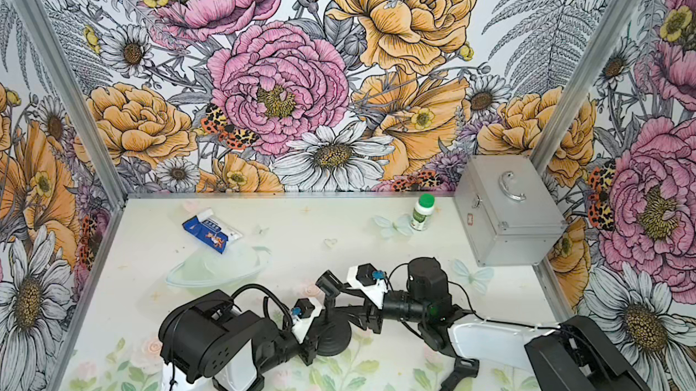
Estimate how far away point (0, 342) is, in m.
0.789
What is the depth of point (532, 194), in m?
1.023
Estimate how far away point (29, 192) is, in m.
0.868
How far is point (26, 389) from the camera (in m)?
0.860
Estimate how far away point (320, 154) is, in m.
1.164
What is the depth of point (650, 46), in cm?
80.9
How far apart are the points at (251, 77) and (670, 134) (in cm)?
84.3
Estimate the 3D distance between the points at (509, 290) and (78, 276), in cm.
107.0
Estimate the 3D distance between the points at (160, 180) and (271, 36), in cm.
55.0
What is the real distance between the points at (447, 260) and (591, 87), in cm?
51.5
